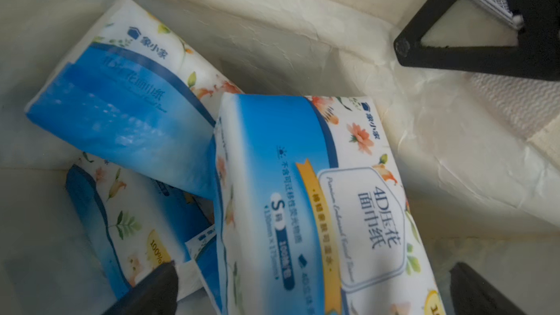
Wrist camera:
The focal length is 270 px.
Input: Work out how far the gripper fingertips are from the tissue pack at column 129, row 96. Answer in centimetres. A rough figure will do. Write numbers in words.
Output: twelve centimetres
